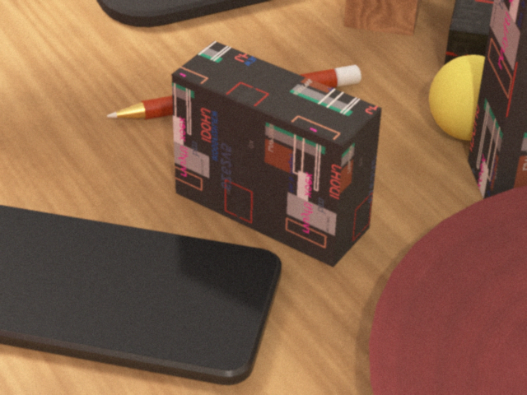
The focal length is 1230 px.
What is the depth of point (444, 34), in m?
0.653
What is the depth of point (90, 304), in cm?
48.7
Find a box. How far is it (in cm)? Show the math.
Location: (275, 151)
Edges: (173, 113), (372, 193)
Size in pixels = sqrt((372 - 173)**2 + (193 - 113)**2) = 214 px
Actual size ~ 9.1 cm
Distance = focal length * actual size / size in pixels = 1230 * 9.1 / 214 = 52.3 cm
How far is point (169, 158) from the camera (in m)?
0.570
